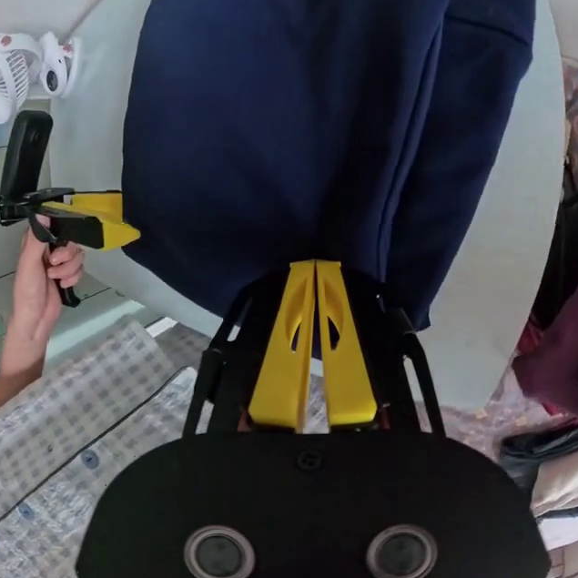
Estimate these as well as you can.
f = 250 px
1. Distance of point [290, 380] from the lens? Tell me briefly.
The z-distance from the camera to point [290, 380] is 70 mm.
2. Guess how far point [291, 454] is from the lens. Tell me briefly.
Measured from the camera, point [291, 454] is 49 mm away.
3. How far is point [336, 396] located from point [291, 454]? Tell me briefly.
The distance of point [336, 396] from point [291, 454] is about 22 mm.
